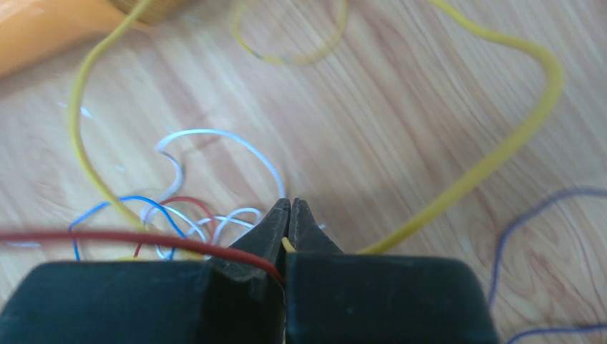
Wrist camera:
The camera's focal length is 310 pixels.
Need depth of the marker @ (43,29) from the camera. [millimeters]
134 millimetres
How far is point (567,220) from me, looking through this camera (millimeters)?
136 millimetres
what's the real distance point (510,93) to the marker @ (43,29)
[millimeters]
206 millimetres
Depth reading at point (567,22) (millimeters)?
123 millimetres
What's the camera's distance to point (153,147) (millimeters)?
169 millimetres
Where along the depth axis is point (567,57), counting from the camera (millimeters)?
125 millimetres
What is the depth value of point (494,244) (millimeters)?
144 millimetres
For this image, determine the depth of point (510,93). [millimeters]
131 millimetres
